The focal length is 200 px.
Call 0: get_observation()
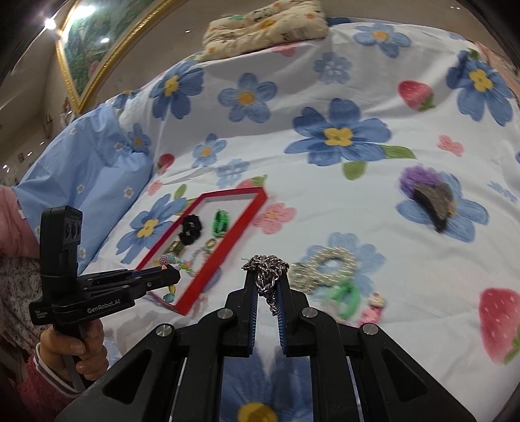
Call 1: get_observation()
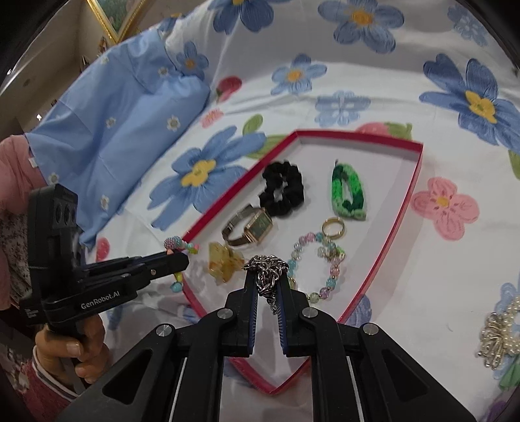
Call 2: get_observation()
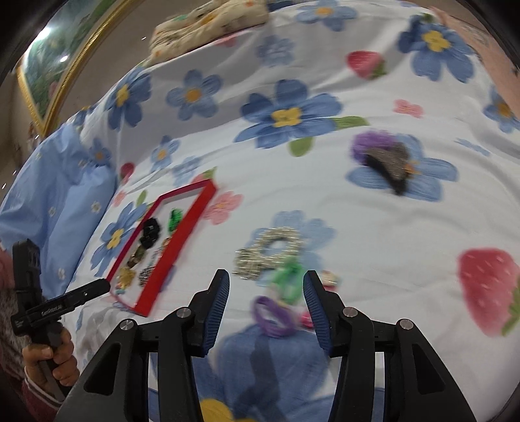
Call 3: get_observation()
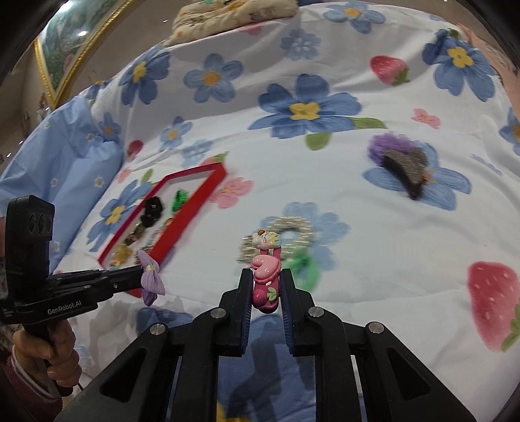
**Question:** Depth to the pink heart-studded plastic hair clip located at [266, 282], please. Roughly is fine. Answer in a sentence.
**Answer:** I'd estimate 5 inches.

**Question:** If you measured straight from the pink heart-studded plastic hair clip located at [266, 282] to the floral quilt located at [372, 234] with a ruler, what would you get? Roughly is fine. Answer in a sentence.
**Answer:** They're about 5 inches apart.

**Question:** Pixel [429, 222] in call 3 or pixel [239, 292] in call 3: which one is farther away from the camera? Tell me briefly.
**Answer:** pixel [429, 222] in call 3

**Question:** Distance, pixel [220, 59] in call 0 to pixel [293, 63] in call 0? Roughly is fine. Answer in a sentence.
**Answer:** They're about 9 inches apart.

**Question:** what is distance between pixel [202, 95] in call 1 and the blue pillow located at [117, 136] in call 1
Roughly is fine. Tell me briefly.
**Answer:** Estimated: 12 inches.

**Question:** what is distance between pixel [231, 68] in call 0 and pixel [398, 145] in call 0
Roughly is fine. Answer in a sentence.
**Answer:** My estimate is 20 inches.

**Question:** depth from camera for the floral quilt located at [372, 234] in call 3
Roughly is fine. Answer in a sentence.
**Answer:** The camera is 8 inches from the floral quilt located at [372, 234] in call 3.

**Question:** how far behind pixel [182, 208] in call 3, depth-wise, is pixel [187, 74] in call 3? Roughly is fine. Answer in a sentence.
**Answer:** That's about 6 inches.

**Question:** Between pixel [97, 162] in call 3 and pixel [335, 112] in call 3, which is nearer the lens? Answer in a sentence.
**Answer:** Pixel [335, 112] in call 3 is closer to the camera.

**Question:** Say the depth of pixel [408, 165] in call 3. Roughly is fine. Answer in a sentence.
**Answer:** The depth is 8 inches.

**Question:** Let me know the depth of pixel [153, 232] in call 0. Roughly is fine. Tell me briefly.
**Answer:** Around 20 inches.

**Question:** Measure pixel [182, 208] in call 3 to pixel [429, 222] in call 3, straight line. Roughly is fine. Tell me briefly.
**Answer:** About 14 inches.

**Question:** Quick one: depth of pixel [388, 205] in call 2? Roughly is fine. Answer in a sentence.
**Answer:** The camera is 8 inches from pixel [388, 205] in call 2.

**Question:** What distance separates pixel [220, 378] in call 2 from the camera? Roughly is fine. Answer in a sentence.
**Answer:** The camera is 5 inches from pixel [220, 378] in call 2.

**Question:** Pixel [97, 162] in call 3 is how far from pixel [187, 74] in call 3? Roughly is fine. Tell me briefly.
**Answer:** ~20 inches

